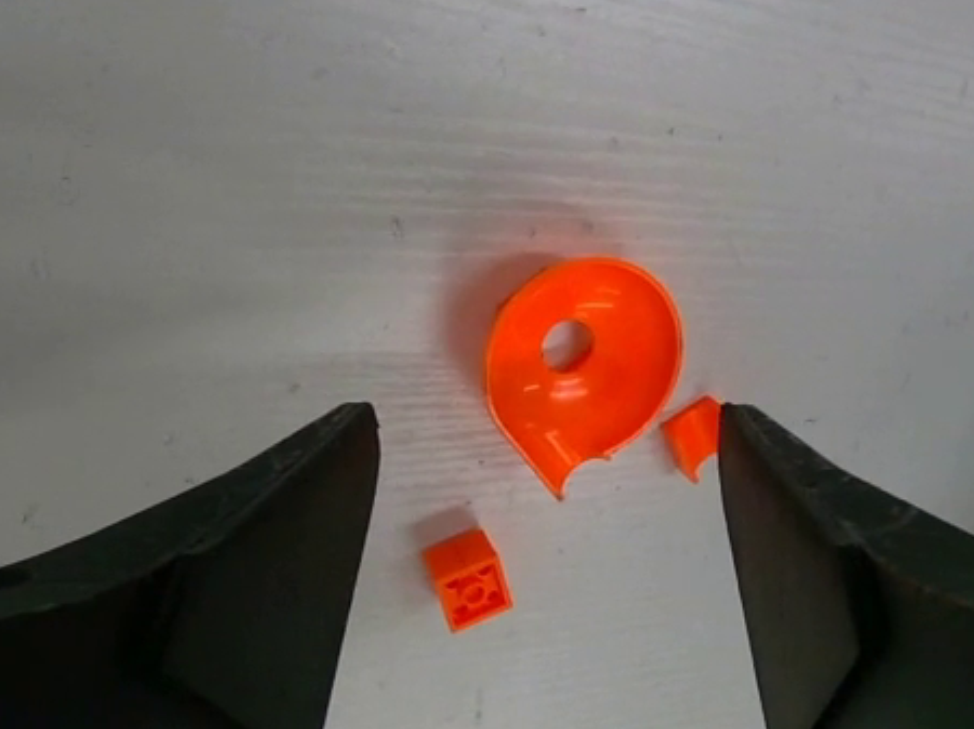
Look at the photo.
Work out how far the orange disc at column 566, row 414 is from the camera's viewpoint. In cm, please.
19.0 cm
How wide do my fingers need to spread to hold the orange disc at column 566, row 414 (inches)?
1.8 in
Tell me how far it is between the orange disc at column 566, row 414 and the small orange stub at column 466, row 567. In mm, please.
43 mm
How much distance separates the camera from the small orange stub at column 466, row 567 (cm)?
19.5 cm
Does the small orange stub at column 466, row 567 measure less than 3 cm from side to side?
yes
